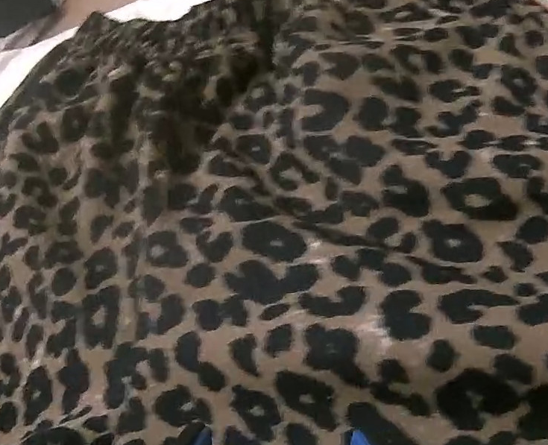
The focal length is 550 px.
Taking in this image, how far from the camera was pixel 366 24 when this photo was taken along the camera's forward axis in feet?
0.956

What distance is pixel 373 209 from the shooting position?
235mm

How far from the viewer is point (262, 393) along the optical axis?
0.203m

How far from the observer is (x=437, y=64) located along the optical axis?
0.877ft

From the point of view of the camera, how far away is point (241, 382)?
207 mm

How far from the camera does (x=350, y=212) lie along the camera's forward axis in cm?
23.9
